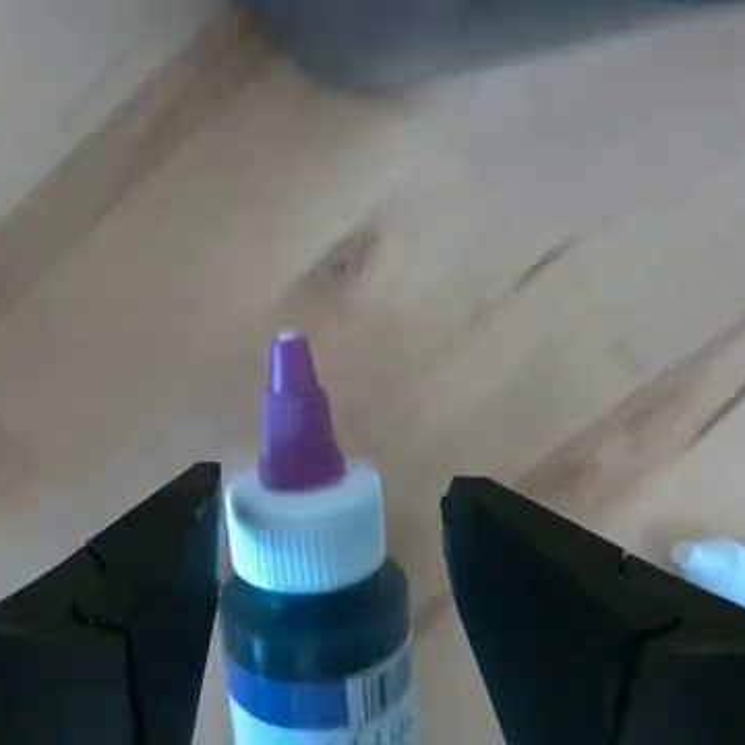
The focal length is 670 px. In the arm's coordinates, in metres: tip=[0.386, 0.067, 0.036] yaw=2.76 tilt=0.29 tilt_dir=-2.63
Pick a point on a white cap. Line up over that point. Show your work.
White cap: at (305, 534)
Spot straight below the gripper: (338, 496)
Error right in the picture ≈ -0.007 m
Error up in the picture ≈ -0.003 m
Picture right, in the arm's axes = (cos(yaw), sin(yaw)) = (cos(2.76), sin(2.76)) = (-0.928, 0.372)
Picture up, in the arm's axes = (-sin(yaw), cos(yaw)) = (-0.372, -0.928)
Move = error right * picture right + error up * picture up = -0.007 * (-0.928, 0.372) + (-0.003) * (-0.372, -0.928) = (0.008, 0.000) m
New position = tip + move = (0.386, 0.067) + (0.008, 0.000) = (0.394, 0.067) m
Length of the move = sqrt(0.008^2 + 0.000^2) = 0.008 m
Lined up before moving (within 0.02 m)? 0.008 < 0.02, so yes
